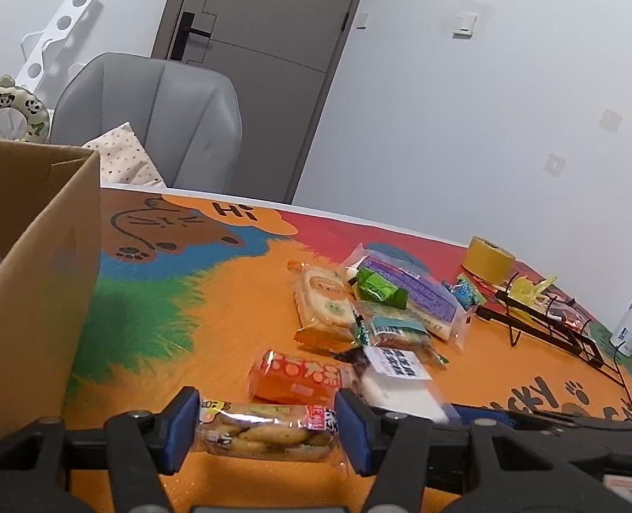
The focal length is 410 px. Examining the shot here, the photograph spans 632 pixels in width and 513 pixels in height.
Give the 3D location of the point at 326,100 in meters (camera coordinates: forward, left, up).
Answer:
(1.991, -0.070, 0.800)

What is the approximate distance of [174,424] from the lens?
10.2 centimetres

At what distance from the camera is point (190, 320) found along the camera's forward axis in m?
0.268

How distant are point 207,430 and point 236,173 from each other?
6.483 feet

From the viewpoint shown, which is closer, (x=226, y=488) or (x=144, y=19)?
(x=226, y=488)

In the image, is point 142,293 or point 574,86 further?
point 574,86

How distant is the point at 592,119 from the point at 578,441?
3.201 feet

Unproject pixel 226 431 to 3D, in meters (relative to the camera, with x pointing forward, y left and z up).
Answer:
(0.134, 0.031, -0.062)

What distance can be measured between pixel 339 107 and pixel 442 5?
0.740 metres

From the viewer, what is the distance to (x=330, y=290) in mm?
323

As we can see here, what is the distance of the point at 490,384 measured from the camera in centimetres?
32.9

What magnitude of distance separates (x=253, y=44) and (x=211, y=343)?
6.005ft

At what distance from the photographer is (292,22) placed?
5.721ft

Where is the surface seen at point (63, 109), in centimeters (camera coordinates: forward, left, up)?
(77.6, 56.8, 36.2)

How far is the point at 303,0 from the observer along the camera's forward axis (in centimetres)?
170.6

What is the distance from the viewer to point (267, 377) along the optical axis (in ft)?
0.695

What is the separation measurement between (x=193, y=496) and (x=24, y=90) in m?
1.529

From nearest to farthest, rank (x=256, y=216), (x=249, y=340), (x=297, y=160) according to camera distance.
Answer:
1. (x=249, y=340)
2. (x=256, y=216)
3. (x=297, y=160)

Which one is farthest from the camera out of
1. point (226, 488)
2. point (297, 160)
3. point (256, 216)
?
point (297, 160)

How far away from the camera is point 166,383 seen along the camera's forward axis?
0.679ft

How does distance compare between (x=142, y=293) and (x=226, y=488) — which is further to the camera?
(x=142, y=293)

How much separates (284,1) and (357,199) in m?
1.028

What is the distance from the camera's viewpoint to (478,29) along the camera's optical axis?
3.722ft
